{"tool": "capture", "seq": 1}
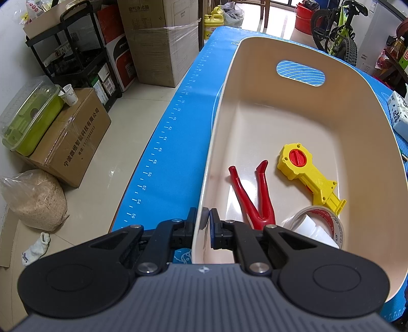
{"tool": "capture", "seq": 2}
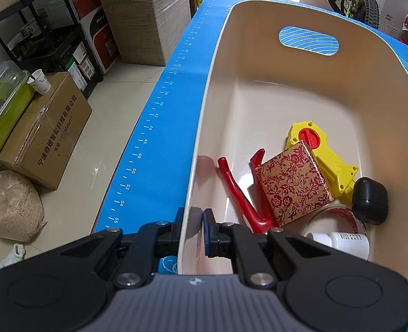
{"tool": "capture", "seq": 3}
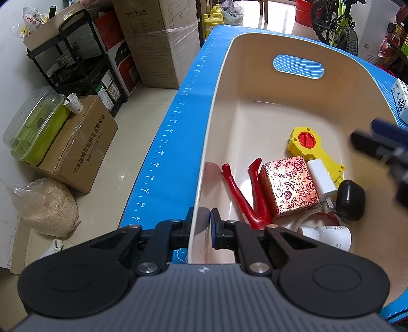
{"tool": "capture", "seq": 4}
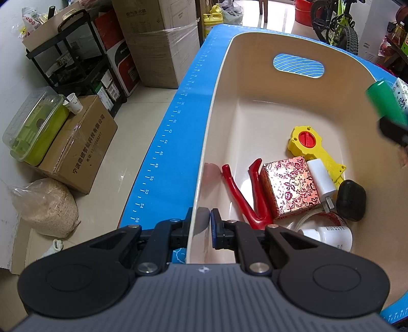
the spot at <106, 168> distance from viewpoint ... 78.7 cm
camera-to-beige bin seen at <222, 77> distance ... 15.9 cm
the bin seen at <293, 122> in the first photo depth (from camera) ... 28.3 cm
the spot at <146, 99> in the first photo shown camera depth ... 94.0 cm
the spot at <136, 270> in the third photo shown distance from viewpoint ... 5.5 cm
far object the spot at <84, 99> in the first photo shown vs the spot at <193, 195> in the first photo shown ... The spot at <84, 99> in the first photo shown
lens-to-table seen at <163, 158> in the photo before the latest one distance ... 26.2 cm
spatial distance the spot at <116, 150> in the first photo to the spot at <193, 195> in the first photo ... 68.9 cm
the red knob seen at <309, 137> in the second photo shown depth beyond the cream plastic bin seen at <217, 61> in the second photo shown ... 6.4 cm
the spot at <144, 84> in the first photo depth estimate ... 100.9 cm
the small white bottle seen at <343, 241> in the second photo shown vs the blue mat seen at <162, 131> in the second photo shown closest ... The small white bottle
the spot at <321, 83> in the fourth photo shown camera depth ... 23.4 cm
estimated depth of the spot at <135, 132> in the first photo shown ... 83.9 cm
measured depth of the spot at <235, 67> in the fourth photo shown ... 21.3 cm
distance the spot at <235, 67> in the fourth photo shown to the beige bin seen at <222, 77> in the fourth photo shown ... 7.2 cm
